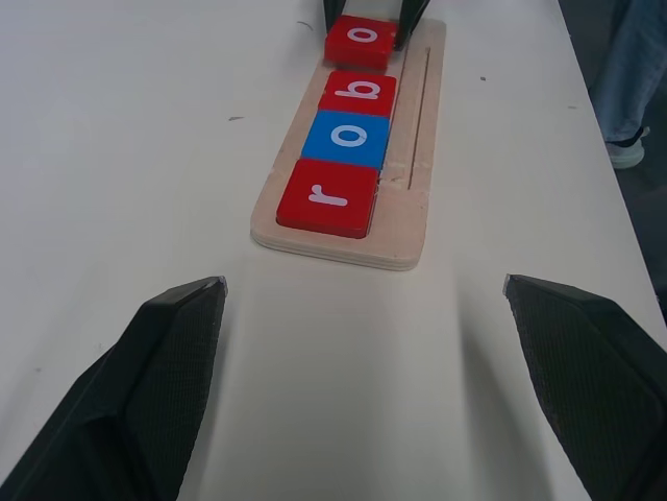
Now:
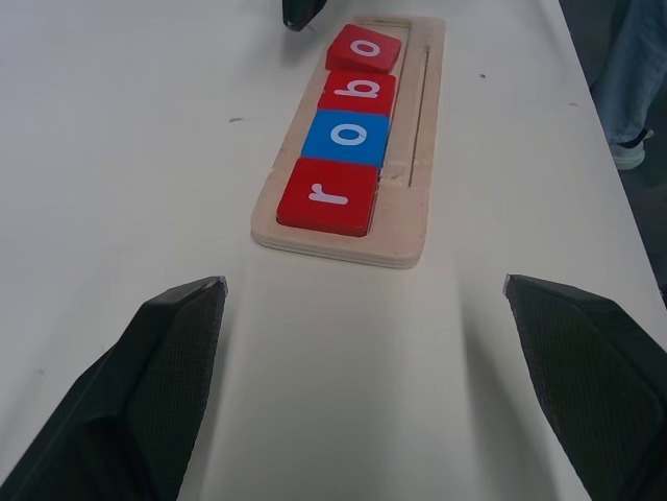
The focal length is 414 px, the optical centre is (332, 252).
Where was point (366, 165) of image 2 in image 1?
[366, 167]
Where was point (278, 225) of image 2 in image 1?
[278, 226]
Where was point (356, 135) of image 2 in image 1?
[357, 136]
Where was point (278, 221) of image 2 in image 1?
[278, 222]
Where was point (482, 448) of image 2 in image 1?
[478, 449]
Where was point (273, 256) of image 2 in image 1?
[273, 257]
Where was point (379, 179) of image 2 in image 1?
[379, 180]
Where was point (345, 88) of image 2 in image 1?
[346, 89]
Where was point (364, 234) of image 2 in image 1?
[363, 236]
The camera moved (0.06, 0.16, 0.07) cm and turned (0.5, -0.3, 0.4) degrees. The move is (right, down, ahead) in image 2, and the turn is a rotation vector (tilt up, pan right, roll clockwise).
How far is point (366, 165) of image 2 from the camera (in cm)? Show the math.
Match in image 1: (366, 167)
Lens distortion: small
Without the rotation = (366, 167) rotated by (-0.5, 0.3, -0.4) degrees = (368, 170)
Shift in y = 170 - 165 = 5 px, too small to triangulate
Estimated depth: about 13.4 cm
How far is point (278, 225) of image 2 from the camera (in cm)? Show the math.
Match in image 1: (278, 226)
Lens distortion: small
Without the rotation = (278, 226) rotated by (-0.5, 0.3, -0.4) degrees = (280, 230)
Shift in y = 230 - 225 = 5 px, too small to triangulate
Estimated depth: about 12.6 cm
